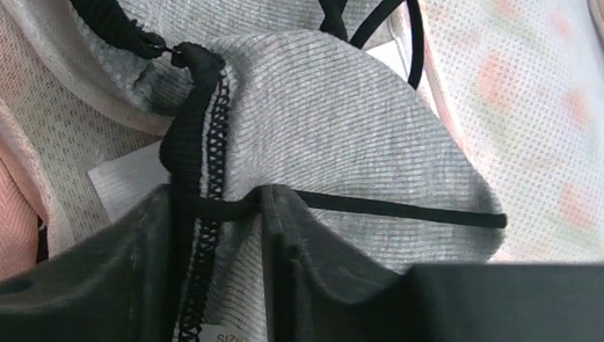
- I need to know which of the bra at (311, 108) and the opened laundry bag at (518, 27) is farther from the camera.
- Looks like the opened laundry bag.
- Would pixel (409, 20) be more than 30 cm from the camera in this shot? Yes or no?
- no
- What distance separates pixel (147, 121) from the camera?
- That's 14.7 cm.
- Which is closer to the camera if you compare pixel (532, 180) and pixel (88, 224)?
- I'd say pixel (88, 224).
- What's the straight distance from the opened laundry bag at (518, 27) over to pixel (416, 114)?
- Close to 12.3 cm.
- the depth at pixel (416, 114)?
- About 17.9 cm from the camera.
